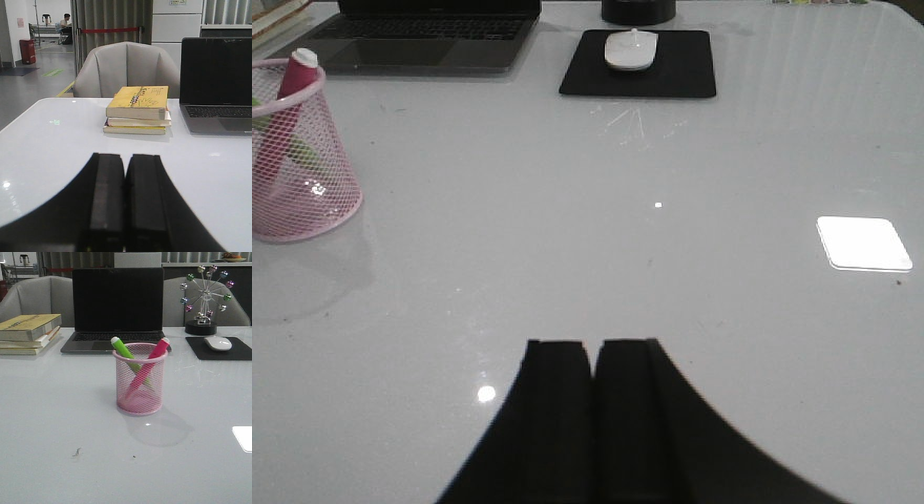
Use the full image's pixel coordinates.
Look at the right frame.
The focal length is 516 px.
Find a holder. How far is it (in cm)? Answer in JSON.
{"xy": [299, 178], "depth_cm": 34.6}
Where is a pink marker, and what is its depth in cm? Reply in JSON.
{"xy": [299, 73], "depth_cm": 32.5}
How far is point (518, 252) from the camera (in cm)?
35.1
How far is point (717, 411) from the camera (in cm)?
25.5
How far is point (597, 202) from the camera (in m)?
0.393
